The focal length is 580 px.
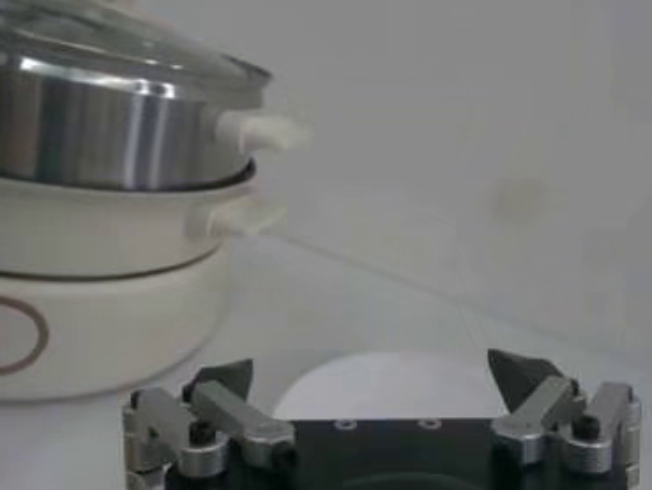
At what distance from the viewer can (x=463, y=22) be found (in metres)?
0.634

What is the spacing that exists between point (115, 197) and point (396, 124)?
1.399ft

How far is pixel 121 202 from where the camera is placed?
33.4 cm

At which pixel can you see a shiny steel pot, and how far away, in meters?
(25, 117), 0.295 meters

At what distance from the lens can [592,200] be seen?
64.2 cm

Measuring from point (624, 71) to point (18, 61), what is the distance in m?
0.569

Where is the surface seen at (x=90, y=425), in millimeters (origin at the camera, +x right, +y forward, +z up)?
(-147, 373, -113)

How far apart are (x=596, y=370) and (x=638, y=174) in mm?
221

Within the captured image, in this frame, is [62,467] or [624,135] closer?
[62,467]

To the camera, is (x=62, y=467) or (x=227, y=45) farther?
(x=227, y=45)

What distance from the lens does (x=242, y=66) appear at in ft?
1.658

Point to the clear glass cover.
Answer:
(43, 18)

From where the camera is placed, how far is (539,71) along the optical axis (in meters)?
0.624

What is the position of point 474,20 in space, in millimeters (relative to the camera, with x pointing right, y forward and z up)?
(164, 631, 248)

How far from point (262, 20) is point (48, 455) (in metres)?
0.555

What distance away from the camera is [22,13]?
1.047ft

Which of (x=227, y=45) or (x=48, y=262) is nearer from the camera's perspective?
(x=48, y=262)

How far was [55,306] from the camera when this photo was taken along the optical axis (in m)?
0.343

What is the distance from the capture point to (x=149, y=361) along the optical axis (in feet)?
1.325
